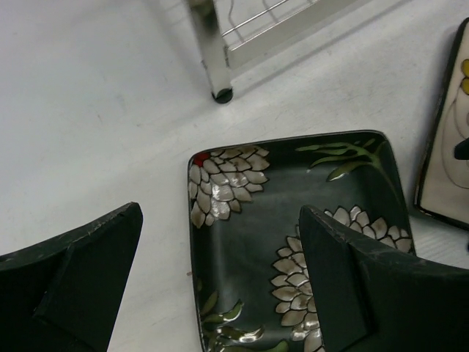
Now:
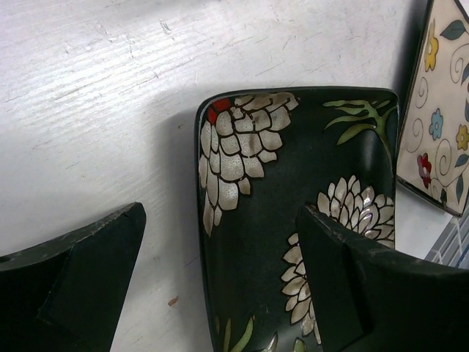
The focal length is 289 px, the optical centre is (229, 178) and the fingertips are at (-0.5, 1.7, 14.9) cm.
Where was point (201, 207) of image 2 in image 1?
[189, 209]
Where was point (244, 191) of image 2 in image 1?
[234, 208]
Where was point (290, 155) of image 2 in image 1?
[277, 187]
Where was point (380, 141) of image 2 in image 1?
[380, 175]
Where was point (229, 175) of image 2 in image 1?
[220, 197]
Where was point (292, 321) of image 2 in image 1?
[282, 324]
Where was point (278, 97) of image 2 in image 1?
[244, 148]
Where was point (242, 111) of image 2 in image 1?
[221, 159]
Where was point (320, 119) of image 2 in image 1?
[303, 160]
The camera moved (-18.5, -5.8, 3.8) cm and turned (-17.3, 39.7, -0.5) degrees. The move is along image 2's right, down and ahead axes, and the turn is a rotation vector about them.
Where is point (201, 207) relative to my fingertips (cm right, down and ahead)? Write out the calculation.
In image 1: (189, 209)
Lens distortion: small
With the camera's turn undone = (189, 209) rotated by (17.3, -39.7, 0.5) degrees = (-93, 108)
Shift in x = -93 - 201 = -294 px
Pixels from centre = -93 - 229 = -322 px
Depth = (focal length * move right - pixels from centre * move ahead) / shift = (289 * (-18.5) - (-322) * 3.8) / (-294) = (-5346.5 - (-1223.6)) / (-294) = -4122.9 / (-294) = 14.0 cm
Right of the camera = (x - centre x) * depth / focal length = (201 - 229) * 14.0 / 289 = -1.4 cm
Down from the camera = (y - centre y) * depth / focal length = (207 - 178) * 14.0 / 289 = 1.4 cm
Offset = (right, down, depth) - fingertips = (-1.4, 1.4, 14.0) - (-0.5, 1.7, 14.9) = (-0.9, -0.3, -0.9) cm
Between the fingers? yes
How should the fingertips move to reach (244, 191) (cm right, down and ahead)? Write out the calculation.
In image 1: (234, 208)
Lens distortion: small
With the camera's turn undone = (234, 208) rotated by (17.3, -39.7, 0.5) degrees = (-7, 110)
Shift in x = -7 - 244 = -251 px
Pixels from centre = -7 - 229 = -236 px
Depth = (focal length * move right - pixels from centre * move ahead) / shift = (289 * (-18.5) - (-236) * 3.8) / (-251) = (-5346.5 - (-896.8)) / (-251) = -4449.7 / (-251) = 17.7 cm
Right of the camera = (x - centre x) * depth / focal length = (244 - 229) * 17.7 / 289 = 0.9 cm
Down from the camera = (y - centre y) * depth / focal length = (191 - 178) * 17.7 / 289 = 0.8 cm
Offset = (right, down, depth) - fingertips = (0.9, 0.8, 17.7) - (-0.5, 1.7, 14.9) = (1.4, -0.9, 2.8) cm
Between the fingers? no
